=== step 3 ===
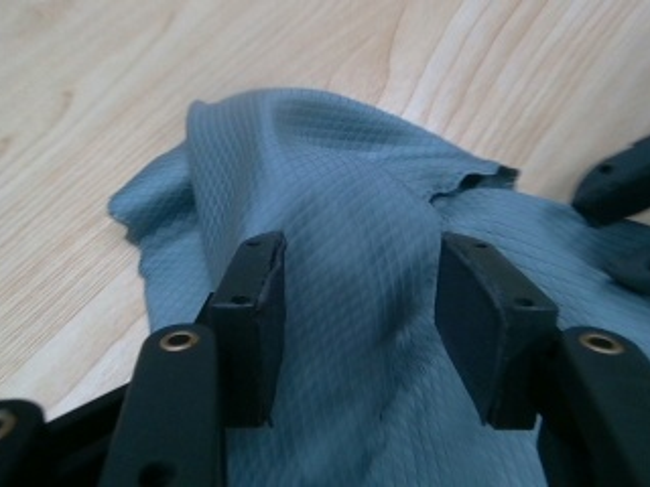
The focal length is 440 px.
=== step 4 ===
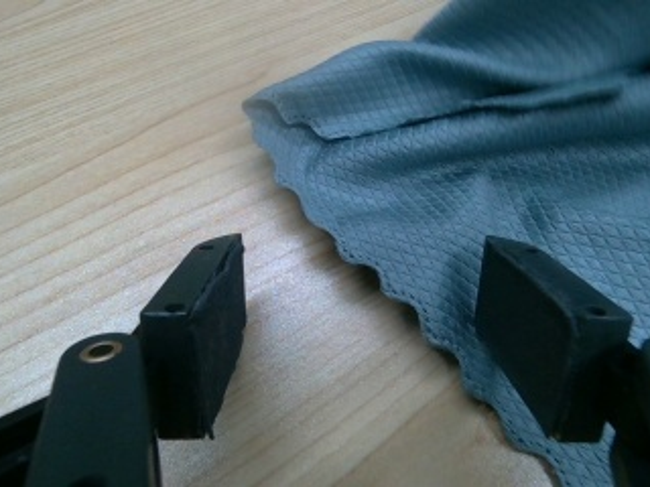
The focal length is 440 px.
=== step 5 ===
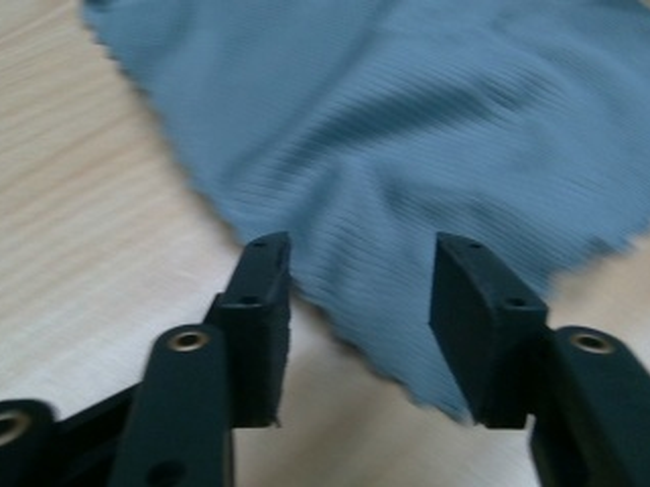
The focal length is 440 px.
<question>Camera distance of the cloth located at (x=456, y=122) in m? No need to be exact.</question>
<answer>Roughly 0.17 m</answer>
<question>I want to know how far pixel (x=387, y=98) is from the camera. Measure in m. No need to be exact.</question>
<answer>Roughly 0.17 m</answer>
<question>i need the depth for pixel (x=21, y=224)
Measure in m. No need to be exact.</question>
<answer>Roughly 0.14 m</answer>
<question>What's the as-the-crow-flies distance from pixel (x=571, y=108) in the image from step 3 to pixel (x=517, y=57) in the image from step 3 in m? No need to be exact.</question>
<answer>Roughly 0.03 m</answer>
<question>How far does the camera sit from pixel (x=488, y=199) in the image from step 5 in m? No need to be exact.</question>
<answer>Roughly 0.15 m</answer>
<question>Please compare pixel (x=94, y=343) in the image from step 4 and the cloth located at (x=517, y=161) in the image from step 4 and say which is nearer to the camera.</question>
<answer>Pixel (x=94, y=343) in the image from step 4</answer>
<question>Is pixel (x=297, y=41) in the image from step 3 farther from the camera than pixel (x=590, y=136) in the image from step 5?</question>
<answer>Yes</answer>
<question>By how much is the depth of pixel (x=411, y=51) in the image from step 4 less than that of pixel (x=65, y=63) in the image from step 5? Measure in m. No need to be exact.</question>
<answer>0.07 m</answer>
